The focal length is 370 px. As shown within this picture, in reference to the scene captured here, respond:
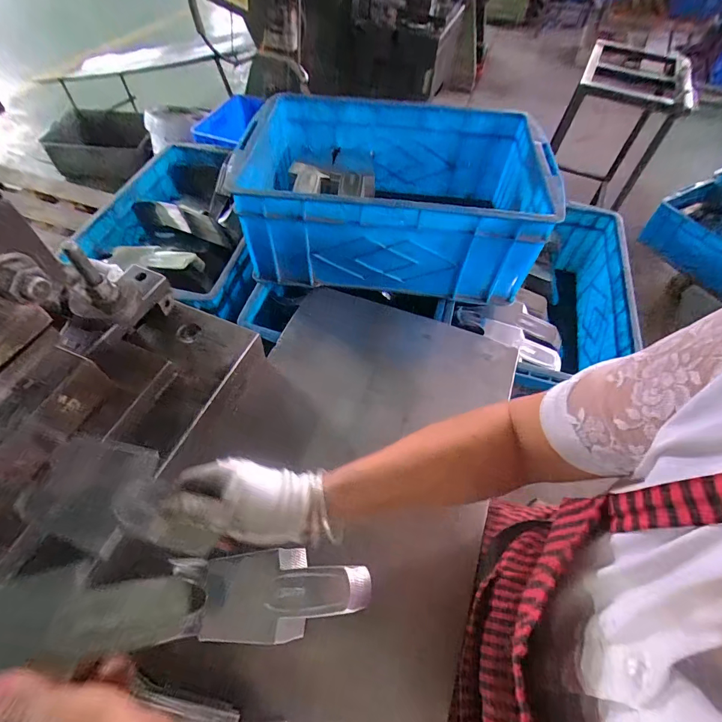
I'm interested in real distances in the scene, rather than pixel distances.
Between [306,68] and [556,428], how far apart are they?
63.57 inches

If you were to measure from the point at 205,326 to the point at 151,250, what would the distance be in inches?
13.86

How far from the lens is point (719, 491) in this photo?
0.568ft

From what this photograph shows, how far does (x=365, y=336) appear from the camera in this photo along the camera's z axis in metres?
0.58

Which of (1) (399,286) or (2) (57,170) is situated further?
(2) (57,170)

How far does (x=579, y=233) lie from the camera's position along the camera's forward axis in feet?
2.64

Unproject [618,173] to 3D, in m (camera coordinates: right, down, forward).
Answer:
(1.253, -0.909, 1.811)

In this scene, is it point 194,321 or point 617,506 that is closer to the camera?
point 617,506

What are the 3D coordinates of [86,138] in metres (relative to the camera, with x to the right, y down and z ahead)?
(-1.532, -1.241, 2.079)

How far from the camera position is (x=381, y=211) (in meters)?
0.49

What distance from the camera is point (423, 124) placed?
2.165 feet

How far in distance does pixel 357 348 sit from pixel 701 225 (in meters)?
1.42

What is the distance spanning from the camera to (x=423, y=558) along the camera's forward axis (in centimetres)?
43.8

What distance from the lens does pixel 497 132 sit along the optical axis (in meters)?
0.67

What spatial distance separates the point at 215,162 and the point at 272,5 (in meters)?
0.77

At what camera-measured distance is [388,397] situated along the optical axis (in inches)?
21.03

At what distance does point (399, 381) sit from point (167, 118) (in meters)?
1.64

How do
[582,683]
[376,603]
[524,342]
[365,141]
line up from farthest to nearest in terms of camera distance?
[365,141]
[524,342]
[376,603]
[582,683]

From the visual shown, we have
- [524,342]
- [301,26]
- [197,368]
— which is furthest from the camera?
[301,26]

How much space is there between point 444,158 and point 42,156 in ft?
7.99

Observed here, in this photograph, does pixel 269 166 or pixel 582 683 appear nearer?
pixel 582 683

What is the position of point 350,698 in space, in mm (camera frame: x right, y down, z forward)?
(-10, 330, 365)

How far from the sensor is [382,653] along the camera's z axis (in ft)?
1.29
